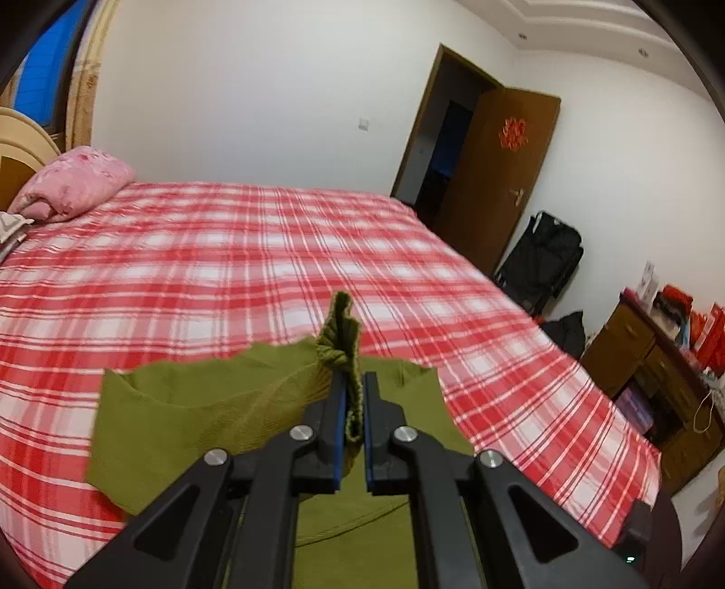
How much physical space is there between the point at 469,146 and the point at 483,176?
1.337 ft

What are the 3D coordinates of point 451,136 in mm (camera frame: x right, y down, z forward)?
(1472, -2595, 3427)

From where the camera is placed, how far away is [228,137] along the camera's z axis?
144.6cm

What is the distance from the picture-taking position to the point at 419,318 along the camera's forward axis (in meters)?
0.548

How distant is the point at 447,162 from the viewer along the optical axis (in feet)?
11.691

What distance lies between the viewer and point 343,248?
72.9 cm

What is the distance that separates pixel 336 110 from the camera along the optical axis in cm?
165.7

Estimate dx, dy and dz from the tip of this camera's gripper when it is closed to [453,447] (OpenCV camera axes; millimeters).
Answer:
(122, 136, 163)

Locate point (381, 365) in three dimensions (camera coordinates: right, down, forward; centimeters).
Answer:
(4.0, 8.5, 40.0)

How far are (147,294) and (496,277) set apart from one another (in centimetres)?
242.6

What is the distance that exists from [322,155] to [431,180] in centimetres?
255.0

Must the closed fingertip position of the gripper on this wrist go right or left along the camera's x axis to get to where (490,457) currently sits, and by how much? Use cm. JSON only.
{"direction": "right", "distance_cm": 3.8}

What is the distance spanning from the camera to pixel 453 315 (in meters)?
0.600

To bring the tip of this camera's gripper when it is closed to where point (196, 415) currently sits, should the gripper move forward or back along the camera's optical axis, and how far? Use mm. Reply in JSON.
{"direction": "forward", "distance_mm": 112}

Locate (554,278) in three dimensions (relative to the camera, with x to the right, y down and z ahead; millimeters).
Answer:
(1448, -215, 1618)

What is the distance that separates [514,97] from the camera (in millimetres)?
1689

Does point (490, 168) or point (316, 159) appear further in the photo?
point (490, 168)

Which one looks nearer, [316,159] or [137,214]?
[137,214]

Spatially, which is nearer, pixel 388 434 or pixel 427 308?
pixel 388 434

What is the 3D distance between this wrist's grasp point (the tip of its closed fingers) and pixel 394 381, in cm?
26.6

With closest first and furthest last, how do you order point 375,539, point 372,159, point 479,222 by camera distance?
point 375,539, point 372,159, point 479,222

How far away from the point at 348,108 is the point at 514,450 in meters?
2.189

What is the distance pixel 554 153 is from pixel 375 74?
1.588 metres

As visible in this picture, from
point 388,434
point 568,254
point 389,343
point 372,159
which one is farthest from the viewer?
point 372,159

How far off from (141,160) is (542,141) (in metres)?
3.008

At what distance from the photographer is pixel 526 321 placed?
0.693 m

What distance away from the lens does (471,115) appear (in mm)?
3180
